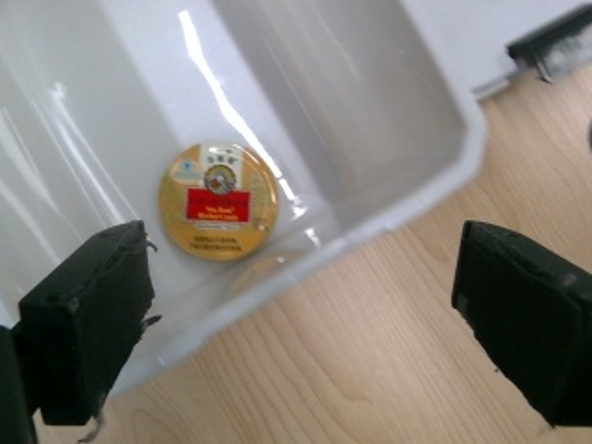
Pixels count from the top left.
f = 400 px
Is the gold tin out past 10cm from the camera? Return a boolean.
True
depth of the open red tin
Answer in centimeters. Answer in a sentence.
The camera can't see the open red tin from here.
